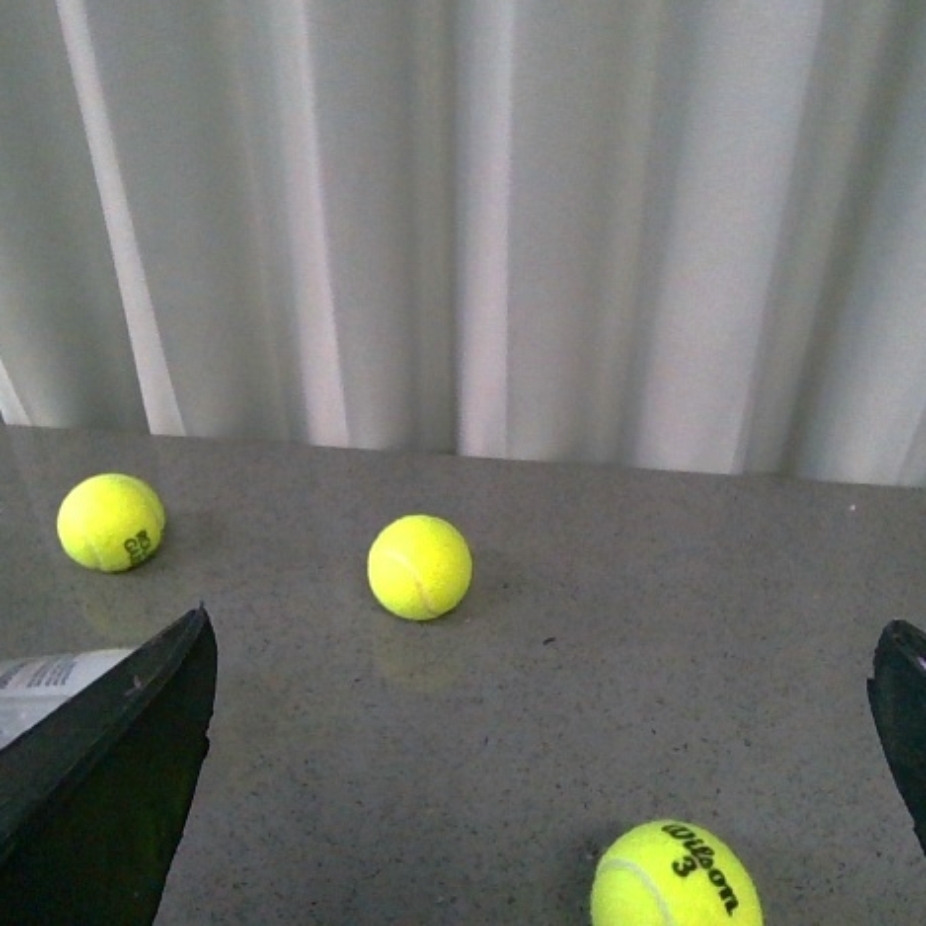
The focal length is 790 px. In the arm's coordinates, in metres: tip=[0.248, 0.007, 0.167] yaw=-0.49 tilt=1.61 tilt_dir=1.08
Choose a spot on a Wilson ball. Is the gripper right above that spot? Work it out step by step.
Wilson ball: at (678, 877)
Going straight down, the gripper lands: below the picture
Offset right in the picture: about 0.069 m
Offset up in the picture: about 0.117 m
Picture right, in the arm's axes = (cos(yaw), sin(yaw)) = (cos(-0.49), sin(-0.49)) = (0.882, -0.471)
Picture up, in the arm's axes = (-sin(yaw), cos(yaw)) = (0.471, 0.882)
Move = offset right * picture right + offset up * picture up = 0.069 * (0.882, -0.471) + 0.117 * (0.471, 0.882) = (0.116, 0.071) m
Goal = tip + move = (0.248, 0.007) + (0.116, 0.071) = (0.364, 0.078) m
Length of the move = sqrt(0.116^2 + 0.071^2) = 0.136 m
Lined up (within 0.02 m)? 0.136 >= 0.02, so no
